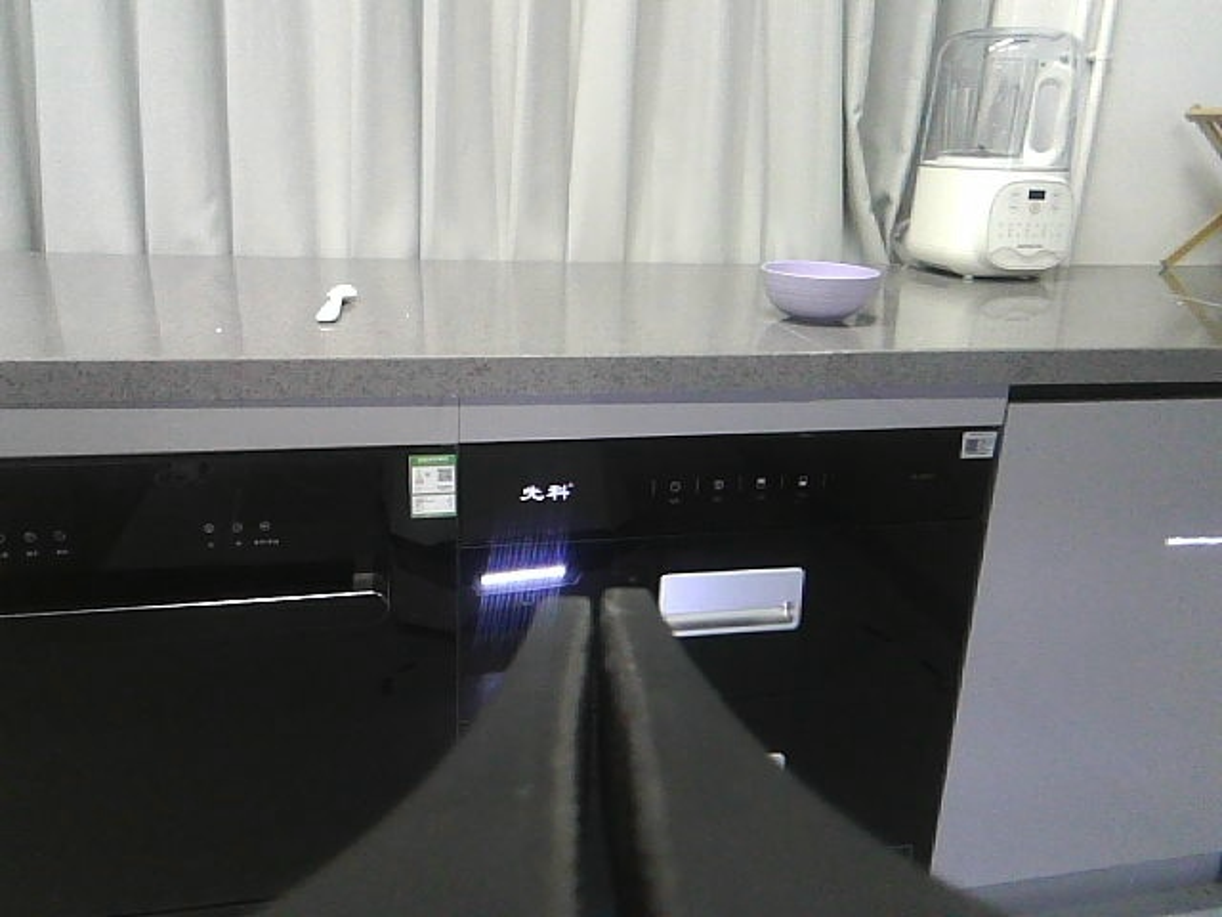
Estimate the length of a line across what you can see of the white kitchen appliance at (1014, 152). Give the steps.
Actual size ≈ 22.1 cm
Opposite edges: (922, 149), (1069, 155)
Size in the image = √((1069 − 922)² + (155 − 149)²) = 147 px
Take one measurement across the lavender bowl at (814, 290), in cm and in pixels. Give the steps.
Actual size ≈ 11.7 cm
Opposite edges: (767, 288), (874, 294)
Size in the image = √((874 − 767)² + (294 − 288)²) = 107 px
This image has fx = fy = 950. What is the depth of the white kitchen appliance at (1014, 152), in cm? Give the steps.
Depth = focal length × actual size ÷ size in the image = 950 × 22.1 ÷ 147 = 142.8 cm
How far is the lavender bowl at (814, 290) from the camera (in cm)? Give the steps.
Depth = focal length × actual size ÷ size in the image = 950 × 11.7 ÷ 107 = 103.9 cm
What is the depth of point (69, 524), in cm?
85.7
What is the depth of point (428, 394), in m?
0.882
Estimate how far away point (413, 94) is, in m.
1.414
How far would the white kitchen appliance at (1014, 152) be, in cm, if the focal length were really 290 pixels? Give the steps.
Depth = focal length × actual size ÷ size in the image = 290 × 22.1 ÷ 147 = 43.6 cm
